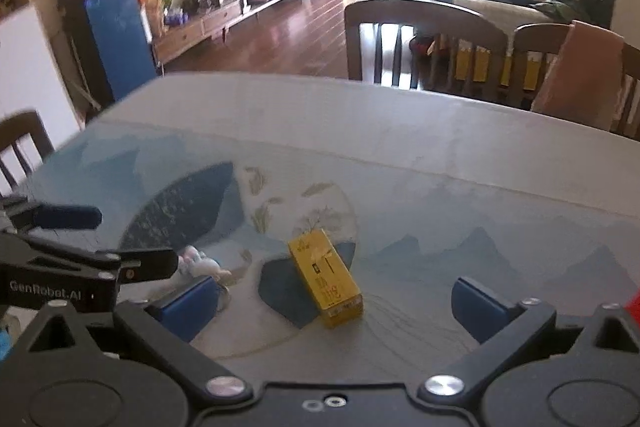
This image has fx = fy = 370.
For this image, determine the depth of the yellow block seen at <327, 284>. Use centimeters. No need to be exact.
25 cm
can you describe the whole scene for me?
a gripper with dark jaws is held over a table with a pale blue landscape design, where a yellow box and a small pastel trinket are lying. another gripper marked genrobot.ai comes in from the left. wooden chairs stand around the table, one with a pinkish cloth over its back, and there's a reddish-brown floor behind.
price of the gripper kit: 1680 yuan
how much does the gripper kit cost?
1680 yuan
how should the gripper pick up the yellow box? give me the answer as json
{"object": "yellow box", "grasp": "close the jaws on its two long sides near the middle", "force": "gentle, so it doesn't get crushed", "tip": "turn the gripper to line up with the box's angle first"}
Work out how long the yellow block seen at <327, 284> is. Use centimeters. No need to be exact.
8 cm
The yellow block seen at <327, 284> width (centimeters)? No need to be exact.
3 cm
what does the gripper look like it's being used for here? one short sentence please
it looks like it's about to pick up a small yellow box from the table.
